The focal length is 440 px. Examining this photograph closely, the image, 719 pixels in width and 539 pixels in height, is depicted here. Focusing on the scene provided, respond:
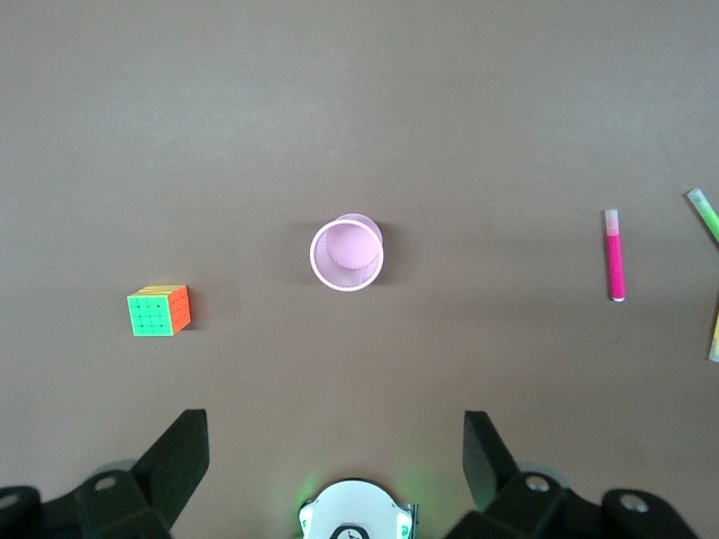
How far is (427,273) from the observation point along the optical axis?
630mm

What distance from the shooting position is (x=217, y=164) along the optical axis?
24.27 inches

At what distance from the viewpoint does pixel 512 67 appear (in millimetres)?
562

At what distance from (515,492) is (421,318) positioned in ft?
1.794

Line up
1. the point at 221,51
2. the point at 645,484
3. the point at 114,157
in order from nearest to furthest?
the point at 221,51
the point at 114,157
the point at 645,484

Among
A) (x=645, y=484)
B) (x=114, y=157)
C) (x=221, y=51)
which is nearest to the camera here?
(x=221, y=51)

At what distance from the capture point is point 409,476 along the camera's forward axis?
2.323 ft

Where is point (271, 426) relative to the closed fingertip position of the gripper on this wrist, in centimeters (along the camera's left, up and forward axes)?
(13.8, -18.4, 54.1)

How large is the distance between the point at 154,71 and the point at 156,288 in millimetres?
306

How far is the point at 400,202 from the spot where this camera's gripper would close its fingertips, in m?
0.479

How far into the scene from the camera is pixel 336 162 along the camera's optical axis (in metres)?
0.605

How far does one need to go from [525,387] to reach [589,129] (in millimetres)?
379

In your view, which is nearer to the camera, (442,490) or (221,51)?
(221,51)

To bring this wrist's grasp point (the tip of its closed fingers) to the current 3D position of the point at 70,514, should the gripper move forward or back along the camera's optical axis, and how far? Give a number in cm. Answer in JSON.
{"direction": "back", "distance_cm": 6.4}

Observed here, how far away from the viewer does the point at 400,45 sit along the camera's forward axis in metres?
0.565

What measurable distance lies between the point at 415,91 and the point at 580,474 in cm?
63.4

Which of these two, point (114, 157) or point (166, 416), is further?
point (166, 416)

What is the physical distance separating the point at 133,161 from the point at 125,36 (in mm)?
164

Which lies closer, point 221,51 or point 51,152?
point 221,51

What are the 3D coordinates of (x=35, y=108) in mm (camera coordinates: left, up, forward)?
(466, 237, 615)

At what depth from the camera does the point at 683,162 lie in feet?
1.881

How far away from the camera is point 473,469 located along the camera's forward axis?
13.7 cm

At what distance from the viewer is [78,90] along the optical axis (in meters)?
0.606

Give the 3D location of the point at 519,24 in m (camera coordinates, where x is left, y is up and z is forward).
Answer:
(-0.200, 0.319, 0.549)

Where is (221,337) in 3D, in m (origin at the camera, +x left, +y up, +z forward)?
(0.219, -0.098, 0.676)

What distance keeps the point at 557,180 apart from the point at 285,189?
0.375m

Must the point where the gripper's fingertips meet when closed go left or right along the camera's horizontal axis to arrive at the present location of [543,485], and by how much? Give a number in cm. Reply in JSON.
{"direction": "right", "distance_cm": 5.3}
